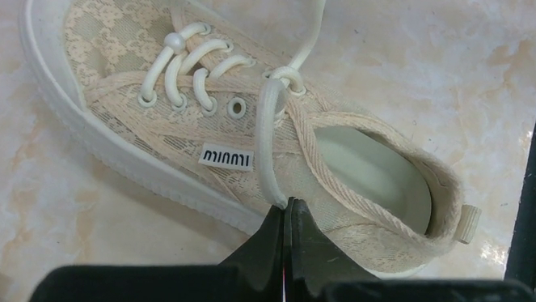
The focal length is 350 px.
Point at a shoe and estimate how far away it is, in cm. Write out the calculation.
Pixel: (197, 112)
Endpoints: (21, 15), (407, 138)
Apparent span = sqrt((407 - 21)**2 + (138 - 15)**2) = 405 px
True span ~ 18.7 cm
Distance from the camera = focal length * true span / apparent span = 350 * 18.7 / 405 = 16.2 cm
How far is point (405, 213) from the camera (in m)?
0.16
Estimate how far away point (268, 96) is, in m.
0.14
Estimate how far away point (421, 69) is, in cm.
26.1
